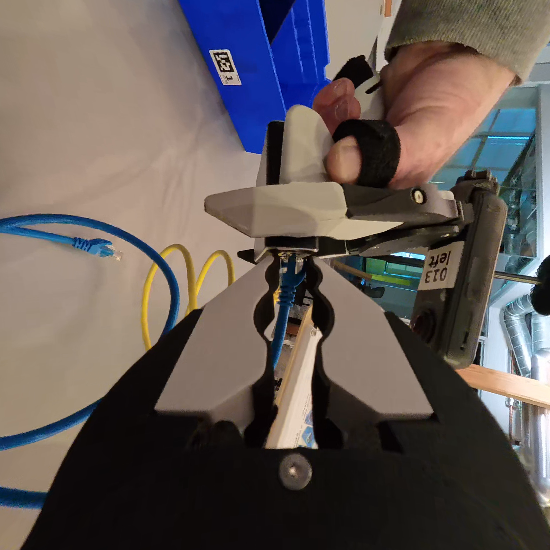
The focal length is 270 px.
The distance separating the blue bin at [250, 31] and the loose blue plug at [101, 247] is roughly 278 mm.
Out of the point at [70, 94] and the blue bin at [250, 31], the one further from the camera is the blue bin at [250, 31].
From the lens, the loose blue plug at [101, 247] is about 275 mm away.
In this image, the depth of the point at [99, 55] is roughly 260 mm.
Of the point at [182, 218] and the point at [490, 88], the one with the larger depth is the point at [182, 218].
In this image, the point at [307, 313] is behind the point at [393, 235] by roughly 328 mm.
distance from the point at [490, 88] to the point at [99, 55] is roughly 309 mm
